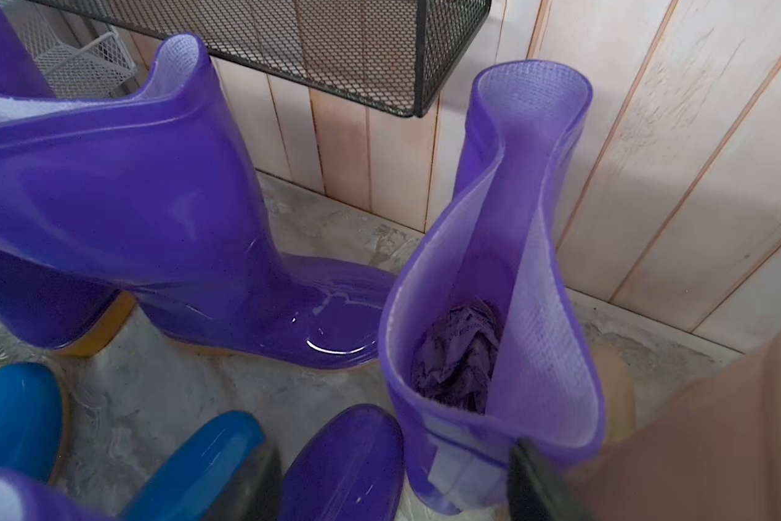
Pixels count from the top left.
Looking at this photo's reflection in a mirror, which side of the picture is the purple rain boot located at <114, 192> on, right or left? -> right
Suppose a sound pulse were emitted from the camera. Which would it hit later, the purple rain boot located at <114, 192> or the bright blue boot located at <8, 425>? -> the bright blue boot
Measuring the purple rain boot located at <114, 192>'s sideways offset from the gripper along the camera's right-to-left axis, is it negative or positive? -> positive
